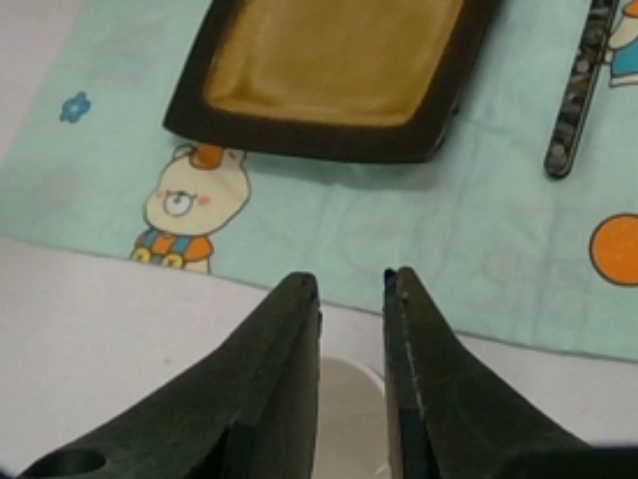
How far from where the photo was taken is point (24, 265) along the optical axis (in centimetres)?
59.6

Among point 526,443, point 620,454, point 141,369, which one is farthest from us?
point 141,369

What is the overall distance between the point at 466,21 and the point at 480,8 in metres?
0.010

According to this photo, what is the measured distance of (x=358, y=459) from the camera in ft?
1.225

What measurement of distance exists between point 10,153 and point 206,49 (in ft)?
0.606

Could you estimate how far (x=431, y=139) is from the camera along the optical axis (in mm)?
445

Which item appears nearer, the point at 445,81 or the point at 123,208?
the point at 445,81

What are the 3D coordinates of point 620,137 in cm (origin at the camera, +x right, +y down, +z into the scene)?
(14.0, -4.8, 41.3)

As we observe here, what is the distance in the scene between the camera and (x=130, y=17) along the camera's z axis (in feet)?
2.144

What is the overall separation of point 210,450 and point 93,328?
475 millimetres

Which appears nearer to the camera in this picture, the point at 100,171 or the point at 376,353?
the point at 376,353

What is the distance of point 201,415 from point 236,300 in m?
0.405

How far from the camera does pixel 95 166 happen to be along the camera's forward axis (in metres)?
0.601

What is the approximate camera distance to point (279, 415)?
0.098 meters

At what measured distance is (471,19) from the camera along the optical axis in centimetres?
46.7

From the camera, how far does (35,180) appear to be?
0.625m

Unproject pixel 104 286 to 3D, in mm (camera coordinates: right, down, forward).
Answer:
(-125, 27, 549)

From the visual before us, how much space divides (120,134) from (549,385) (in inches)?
13.33

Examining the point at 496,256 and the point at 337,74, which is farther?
the point at 337,74

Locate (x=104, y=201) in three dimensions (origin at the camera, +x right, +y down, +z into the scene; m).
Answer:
(-0.134, -0.025, 0.581)

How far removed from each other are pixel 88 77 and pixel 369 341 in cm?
32.2

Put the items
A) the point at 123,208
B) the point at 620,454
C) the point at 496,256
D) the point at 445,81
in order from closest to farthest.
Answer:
the point at 620,454, the point at 496,256, the point at 445,81, the point at 123,208

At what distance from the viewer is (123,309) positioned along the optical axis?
53.3 centimetres
